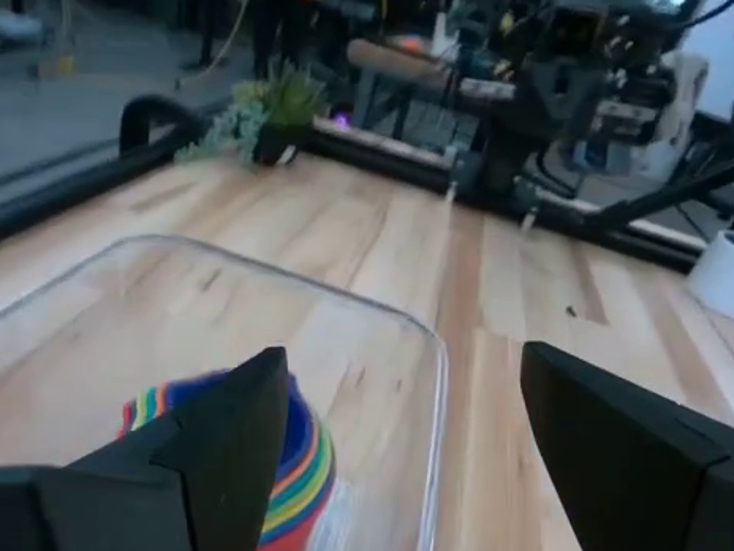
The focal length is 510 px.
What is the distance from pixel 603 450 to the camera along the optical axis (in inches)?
3.02

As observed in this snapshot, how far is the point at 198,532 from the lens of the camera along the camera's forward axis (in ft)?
0.199

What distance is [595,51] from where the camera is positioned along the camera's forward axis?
0.452 metres

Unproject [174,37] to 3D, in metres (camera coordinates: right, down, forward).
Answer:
(-1.934, -2.394, 5.086)

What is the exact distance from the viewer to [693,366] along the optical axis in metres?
0.471

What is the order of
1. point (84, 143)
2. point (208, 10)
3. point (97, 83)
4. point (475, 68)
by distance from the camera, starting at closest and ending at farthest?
point (475, 68) → point (84, 143) → point (97, 83) → point (208, 10)

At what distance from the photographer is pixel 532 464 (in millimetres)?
315

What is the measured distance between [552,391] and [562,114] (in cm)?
40.1

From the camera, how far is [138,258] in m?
0.396

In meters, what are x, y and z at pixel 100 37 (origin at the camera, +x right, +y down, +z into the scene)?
(-2.323, -2.074, 4.380)

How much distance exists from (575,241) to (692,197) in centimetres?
14.7

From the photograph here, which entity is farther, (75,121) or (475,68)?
(75,121)

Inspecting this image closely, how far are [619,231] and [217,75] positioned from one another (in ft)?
13.842

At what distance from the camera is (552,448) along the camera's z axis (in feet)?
0.302

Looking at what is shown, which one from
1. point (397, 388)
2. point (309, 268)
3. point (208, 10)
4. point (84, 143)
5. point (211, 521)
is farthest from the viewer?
point (208, 10)

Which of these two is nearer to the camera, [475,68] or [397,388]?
[397,388]

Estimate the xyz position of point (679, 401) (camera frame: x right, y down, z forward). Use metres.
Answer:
(0.253, 0.102, 0.416)

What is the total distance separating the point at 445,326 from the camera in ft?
1.386

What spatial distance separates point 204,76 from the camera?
4152 mm

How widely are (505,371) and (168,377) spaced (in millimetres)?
241

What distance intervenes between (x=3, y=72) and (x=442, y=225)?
3.839 meters

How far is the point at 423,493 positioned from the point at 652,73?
0.400m

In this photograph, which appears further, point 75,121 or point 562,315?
point 75,121
